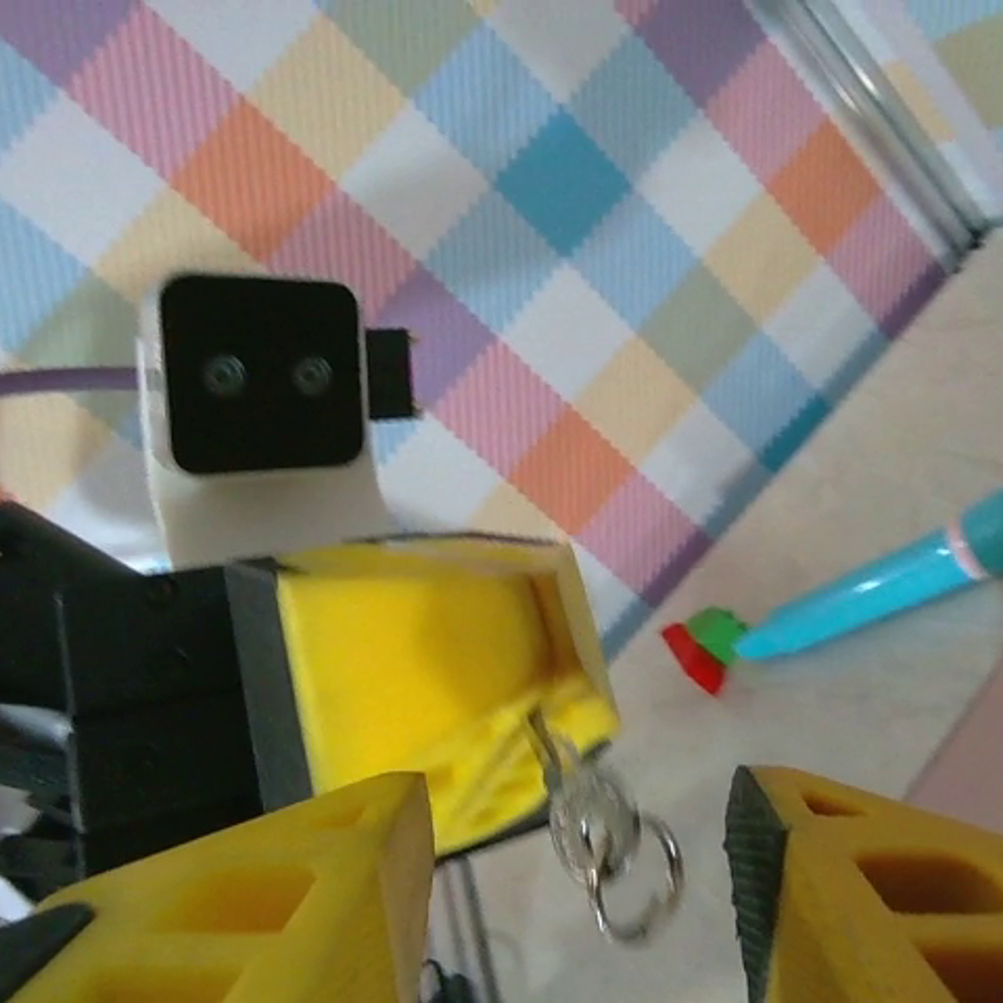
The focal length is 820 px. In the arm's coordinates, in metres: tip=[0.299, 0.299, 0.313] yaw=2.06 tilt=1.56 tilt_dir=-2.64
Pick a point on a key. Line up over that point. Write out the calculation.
Key: pixel (544, 742)
Where the gripper would land: below the picture
Error right in the picture ≈ -0.007 m
Error up in the picture ≈ 0.017 m
Picture right, in the arm's axes = (cos(yaw), sin(yaw)) = (cos(2.06), sin(2.06)) = (-0.470, 0.883)
Picture up, in the arm's axes = (-sin(yaw), cos(yaw)) = (-0.883, -0.470)
Move = error right × picture right + error up × picture up = -0.007 × (-0.470, 0.883) + 0.017 × (-0.883, -0.470) = (-0.012, -0.014) m
New position = tip + move = (0.299, 0.299) + (-0.012, -0.014) = (0.287, 0.285) m
Distance to move = √((-0.012)² + (-0.014)²) = 0.018 m
Lined up already (within 0.02 m)? 0.018 < 0.02, so yes
